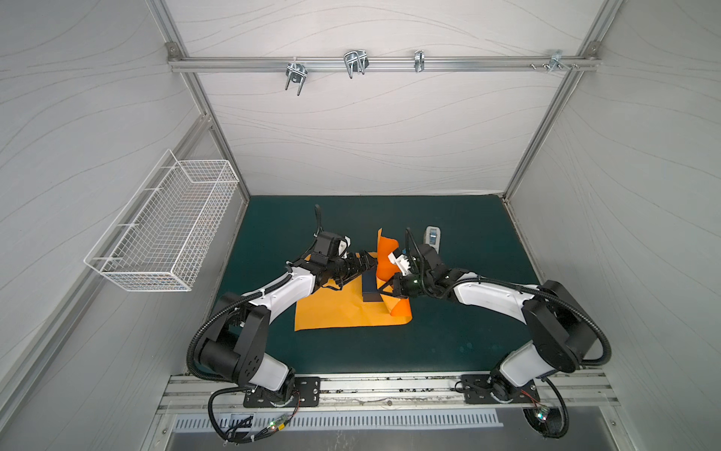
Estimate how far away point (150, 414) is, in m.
0.715
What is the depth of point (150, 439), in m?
0.695
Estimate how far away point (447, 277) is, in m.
0.682
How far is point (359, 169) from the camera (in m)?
1.146
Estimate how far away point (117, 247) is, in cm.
58.4
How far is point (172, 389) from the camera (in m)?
0.759
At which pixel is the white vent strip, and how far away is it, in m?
(258, 423), 0.708 m
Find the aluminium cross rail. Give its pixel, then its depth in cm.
(177, 64), 79.1 cm
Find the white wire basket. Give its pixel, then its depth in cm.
(159, 241), 69.3 cm
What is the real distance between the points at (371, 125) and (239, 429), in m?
0.994
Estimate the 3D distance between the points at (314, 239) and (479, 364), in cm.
61.4
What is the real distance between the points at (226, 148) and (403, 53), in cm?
72.5
